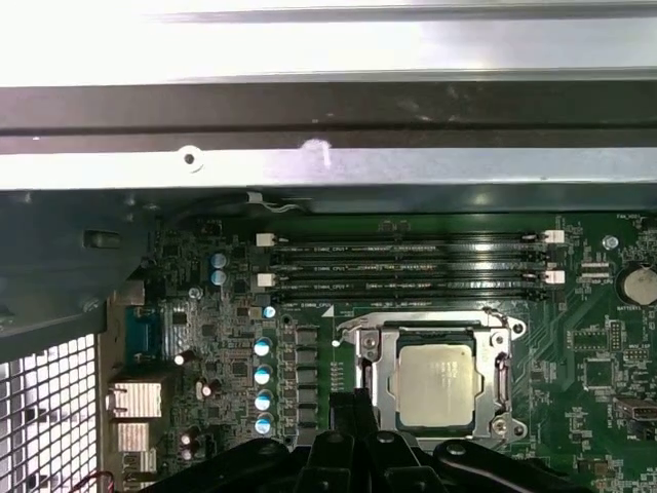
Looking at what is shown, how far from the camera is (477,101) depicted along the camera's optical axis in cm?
7.2

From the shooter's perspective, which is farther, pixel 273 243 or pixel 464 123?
pixel 273 243

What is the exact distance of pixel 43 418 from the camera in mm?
151

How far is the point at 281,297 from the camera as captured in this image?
0.718ft

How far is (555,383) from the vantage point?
0.222 metres

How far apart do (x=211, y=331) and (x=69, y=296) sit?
0.297 feet

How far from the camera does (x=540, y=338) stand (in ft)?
0.727

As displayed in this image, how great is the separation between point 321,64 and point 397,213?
0.349 feet

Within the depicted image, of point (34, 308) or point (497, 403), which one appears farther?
point (497, 403)

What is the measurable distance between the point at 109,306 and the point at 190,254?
4.8 cm

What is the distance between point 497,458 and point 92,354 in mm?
170

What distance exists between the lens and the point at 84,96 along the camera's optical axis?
7.2 centimetres

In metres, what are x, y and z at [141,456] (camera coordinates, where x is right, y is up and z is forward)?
(-0.095, -0.105, 0.206)

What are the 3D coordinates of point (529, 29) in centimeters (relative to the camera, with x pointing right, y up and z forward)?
(12.4, 13.5, 24.5)

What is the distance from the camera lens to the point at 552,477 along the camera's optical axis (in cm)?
9.4

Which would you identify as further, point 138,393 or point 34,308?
point 138,393

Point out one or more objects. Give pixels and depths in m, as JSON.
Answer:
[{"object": "silver cpu cover", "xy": [383, 382], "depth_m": 0.215}]

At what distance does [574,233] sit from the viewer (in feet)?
0.729
